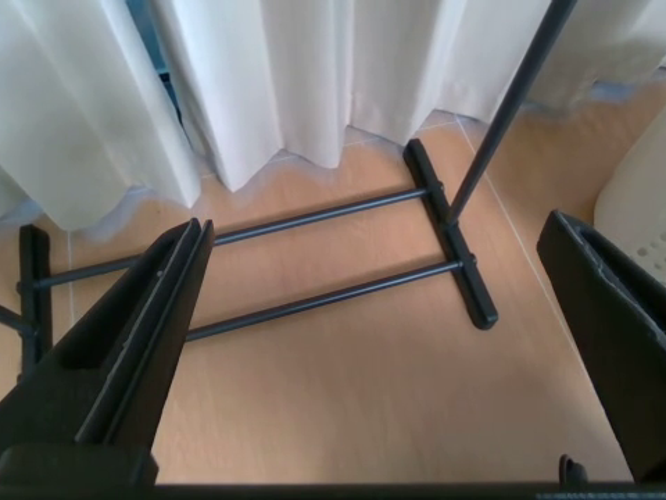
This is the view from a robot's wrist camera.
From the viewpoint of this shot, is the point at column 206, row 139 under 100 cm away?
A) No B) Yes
B
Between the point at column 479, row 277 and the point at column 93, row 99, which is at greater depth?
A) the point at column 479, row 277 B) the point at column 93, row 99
A
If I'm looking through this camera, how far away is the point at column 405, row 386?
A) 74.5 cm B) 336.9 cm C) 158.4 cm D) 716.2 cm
A
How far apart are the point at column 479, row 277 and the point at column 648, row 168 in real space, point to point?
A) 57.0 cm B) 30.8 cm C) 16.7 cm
B
